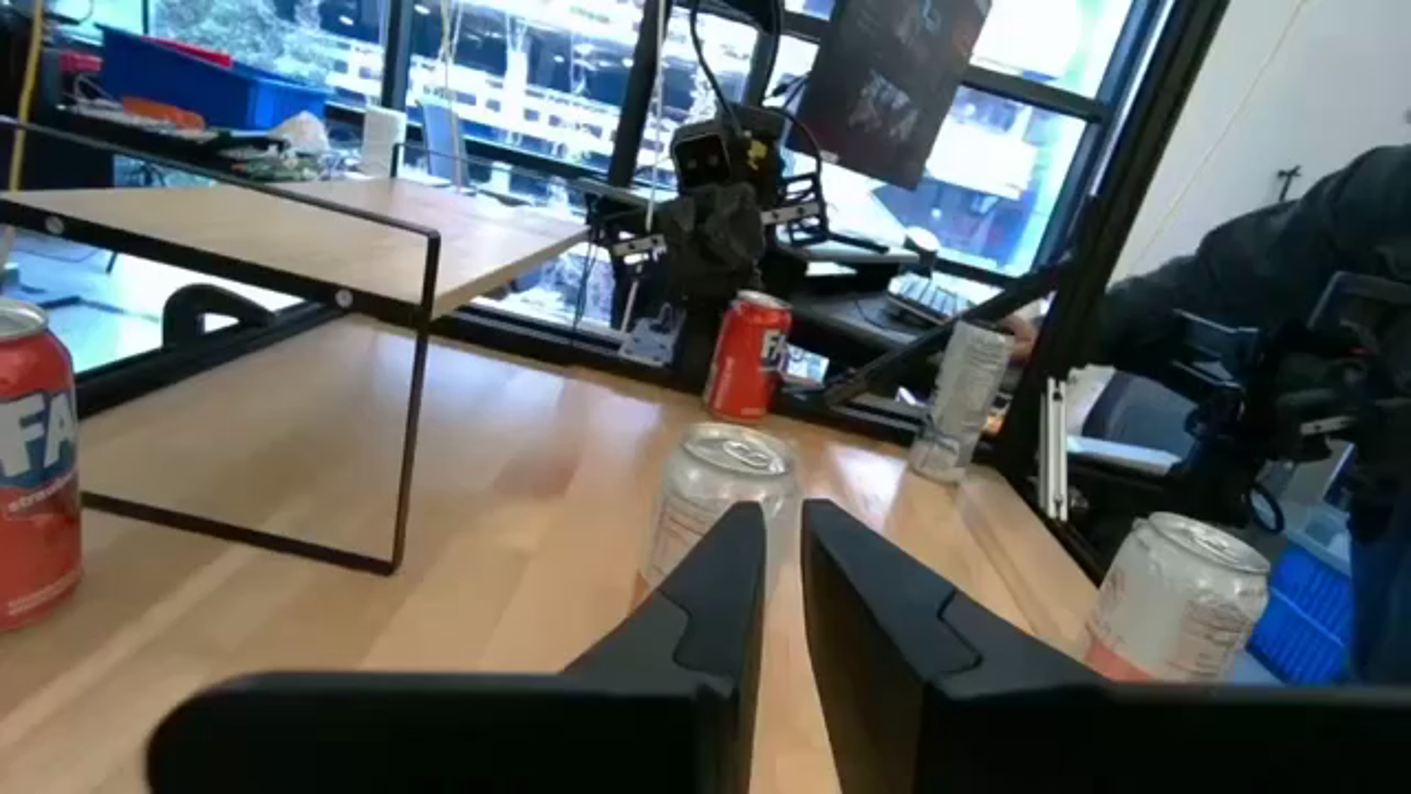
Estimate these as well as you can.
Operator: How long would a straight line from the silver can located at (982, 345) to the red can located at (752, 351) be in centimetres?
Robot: The silver can located at (982, 345) and the red can located at (752, 351) are 21.0 cm apart.
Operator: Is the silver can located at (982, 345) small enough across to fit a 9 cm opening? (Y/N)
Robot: Y
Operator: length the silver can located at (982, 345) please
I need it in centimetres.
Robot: The longest measurement of the silver can located at (982, 345) is around 15.2 cm.
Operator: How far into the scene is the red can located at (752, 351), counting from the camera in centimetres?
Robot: The estimated depth of the red can located at (752, 351) from the camera is 67.5 cm.
